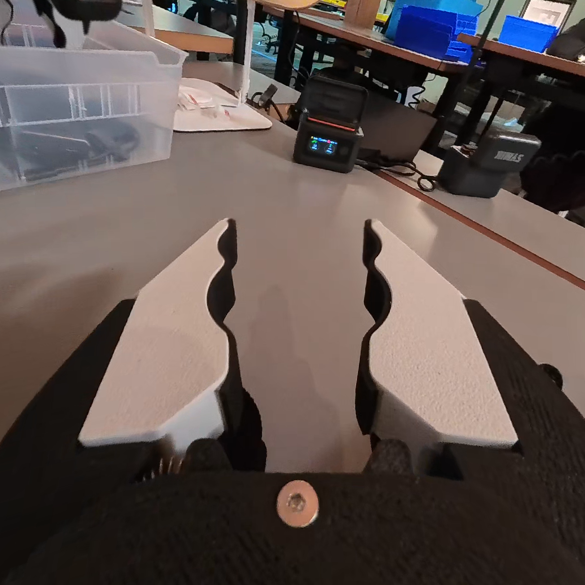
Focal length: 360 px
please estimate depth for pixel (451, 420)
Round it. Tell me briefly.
About 7 centimeters.
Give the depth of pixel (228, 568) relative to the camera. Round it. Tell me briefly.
Estimated at 5 centimeters.
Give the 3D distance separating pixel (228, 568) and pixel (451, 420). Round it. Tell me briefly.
Estimated: 4 centimeters.
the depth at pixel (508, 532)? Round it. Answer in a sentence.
The camera is 5 centimeters from pixel (508, 532).
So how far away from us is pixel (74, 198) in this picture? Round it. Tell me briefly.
Roughly 28 centimeters.
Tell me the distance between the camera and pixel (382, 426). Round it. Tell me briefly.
Depth: 8 centimeters.
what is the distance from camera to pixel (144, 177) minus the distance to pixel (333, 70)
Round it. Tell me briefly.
Something like -203 centimeters.
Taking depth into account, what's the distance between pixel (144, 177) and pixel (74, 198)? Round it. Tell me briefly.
Straight line: 7 centimeters.
